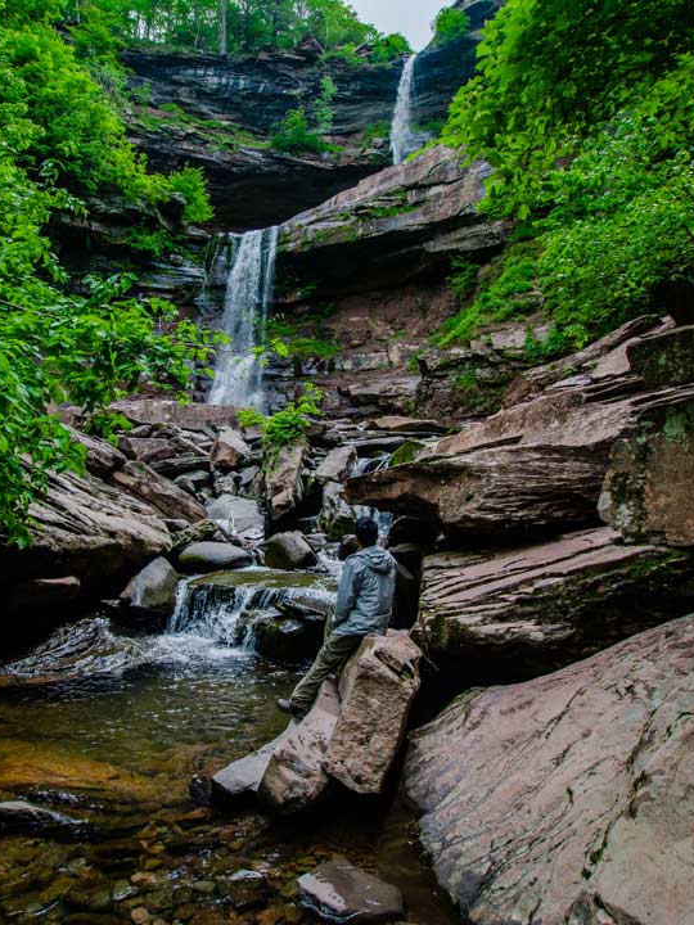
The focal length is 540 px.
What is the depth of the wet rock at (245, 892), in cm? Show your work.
Edge pixels: (218, 889), (271, 889)
True size ≈ 34.0 cm
Apparent size = 271 − 218 = 53 px
Depth = focal length × true size / apparent size = 540 × 34.0 / 53 = 346.4 cm
